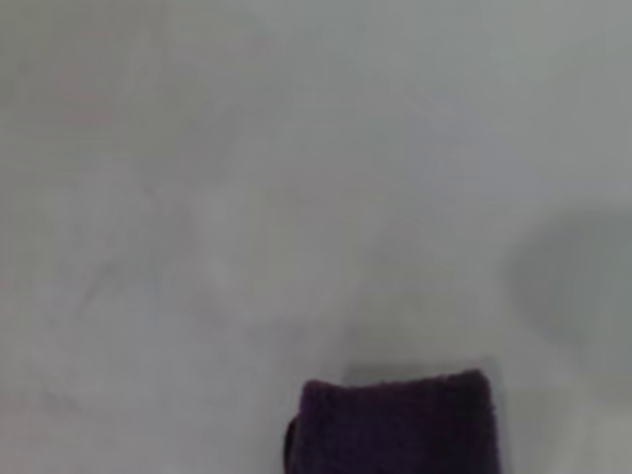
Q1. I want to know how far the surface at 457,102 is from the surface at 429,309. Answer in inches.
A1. roughly 2.4 inches

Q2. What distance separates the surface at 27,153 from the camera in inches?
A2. roughly 10.0 inches

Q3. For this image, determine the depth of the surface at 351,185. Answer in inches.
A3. roughly 10.0 inches

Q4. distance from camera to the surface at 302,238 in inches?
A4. roughly 9.9 inches

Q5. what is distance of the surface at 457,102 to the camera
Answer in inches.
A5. roughly 10.1 inches

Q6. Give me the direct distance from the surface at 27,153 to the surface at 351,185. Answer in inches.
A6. roughly 3.7 inches

